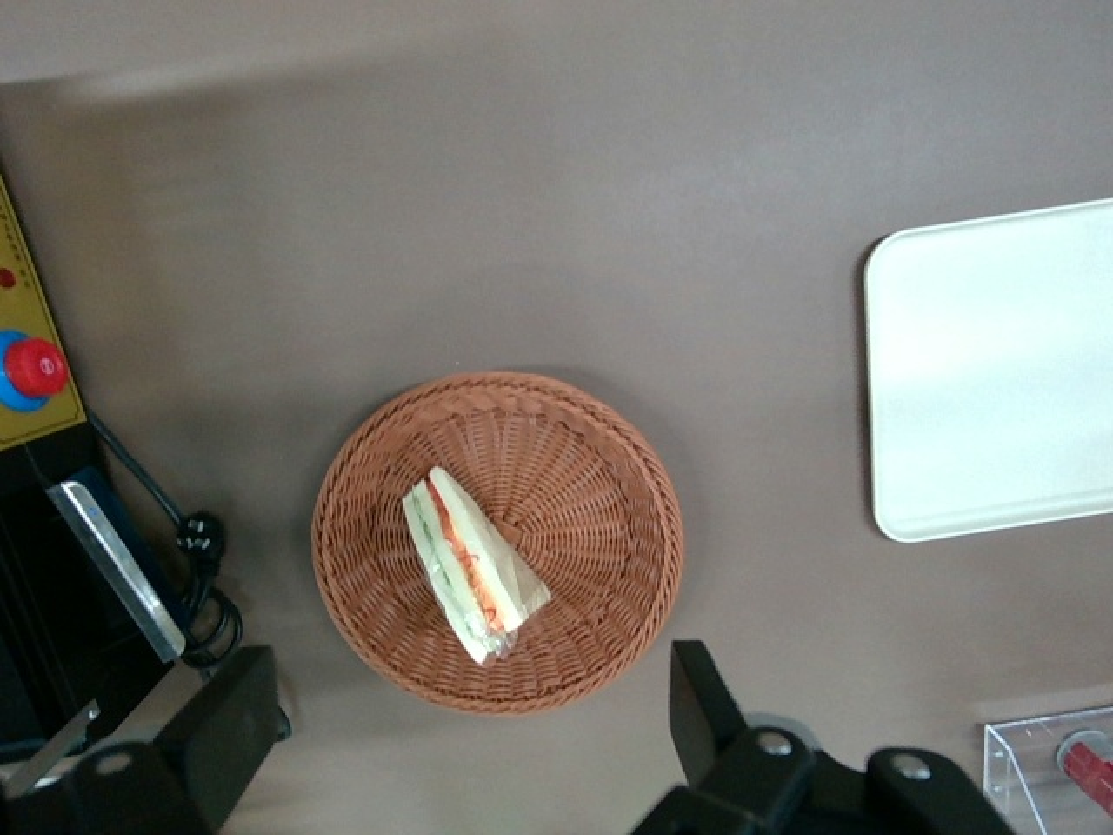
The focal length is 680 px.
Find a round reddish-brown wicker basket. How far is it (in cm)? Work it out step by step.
Location: (592, 505)
Edges: (317, 579), (677, 507)
Apparent size = sqrt((677 - 317)^2 + (579 - 507)^2) = 367 px
Actual size: about 29.0 cm
Depth = focal length * actual size / apparent size = 680 * 29.0 / 367 = 53.7 cm
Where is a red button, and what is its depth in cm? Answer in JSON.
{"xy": [26, 374], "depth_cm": 46.4}
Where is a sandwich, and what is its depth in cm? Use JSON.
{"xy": [470, 567], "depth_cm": 49.4}
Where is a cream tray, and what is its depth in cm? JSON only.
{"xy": [992, 366], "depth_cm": 55.9}
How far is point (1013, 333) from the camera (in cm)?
55.3
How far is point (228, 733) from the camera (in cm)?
12.2
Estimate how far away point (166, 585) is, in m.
0.560
